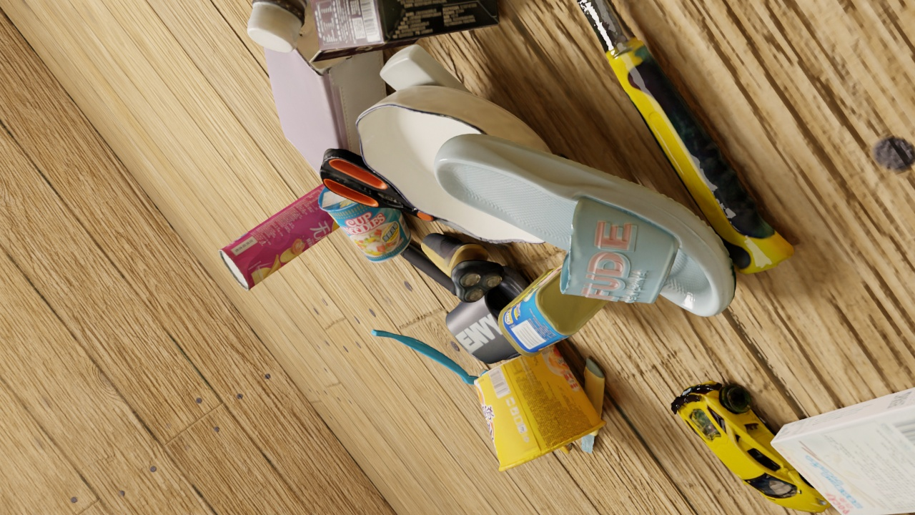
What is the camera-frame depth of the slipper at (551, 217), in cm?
49.0
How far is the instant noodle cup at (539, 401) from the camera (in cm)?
77.7
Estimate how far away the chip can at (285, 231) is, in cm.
94.4
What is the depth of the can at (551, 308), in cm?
62.8
